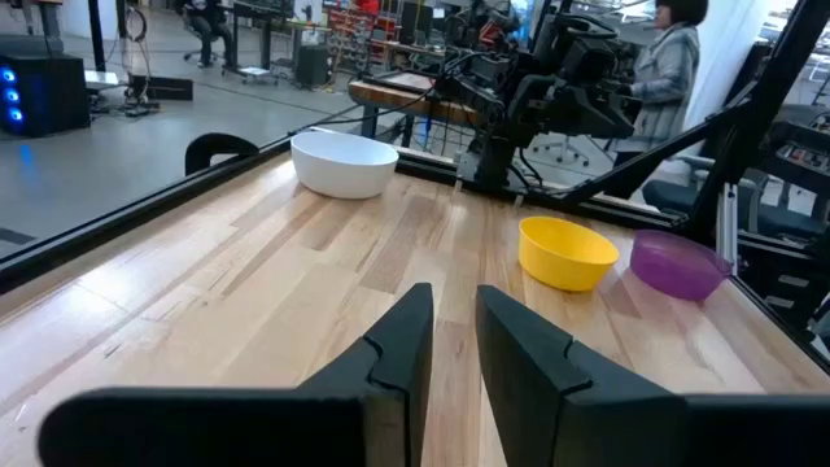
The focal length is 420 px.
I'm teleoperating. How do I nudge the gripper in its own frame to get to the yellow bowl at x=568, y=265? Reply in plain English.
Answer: In the gripper frame, the offset from the fingertips to the yellow bowl at x=568, y=265 is 6.0 inches right, 5.1 inches down and 12.8 inches forward.
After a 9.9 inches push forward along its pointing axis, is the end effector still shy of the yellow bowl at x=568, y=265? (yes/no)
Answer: yes
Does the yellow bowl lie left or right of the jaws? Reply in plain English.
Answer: In this image, the yellow bowl sits on the gripper's right.
